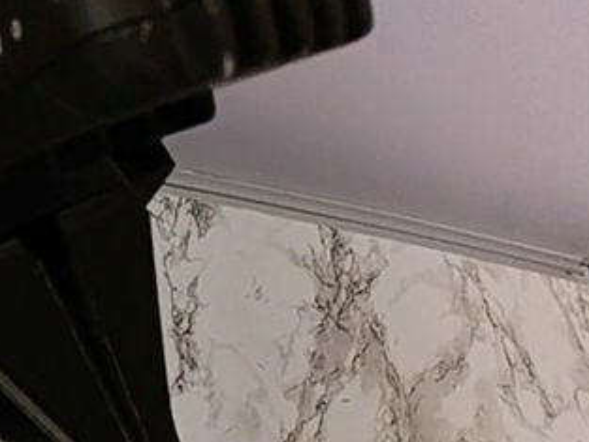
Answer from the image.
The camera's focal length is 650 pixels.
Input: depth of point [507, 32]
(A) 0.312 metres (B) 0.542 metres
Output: B
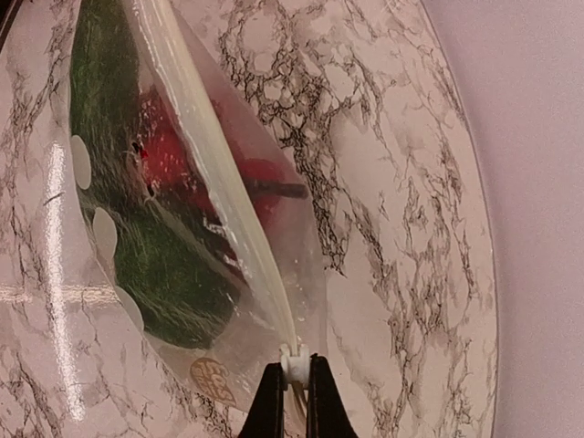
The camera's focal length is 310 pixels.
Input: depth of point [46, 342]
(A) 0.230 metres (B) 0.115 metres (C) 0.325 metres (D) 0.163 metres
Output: A
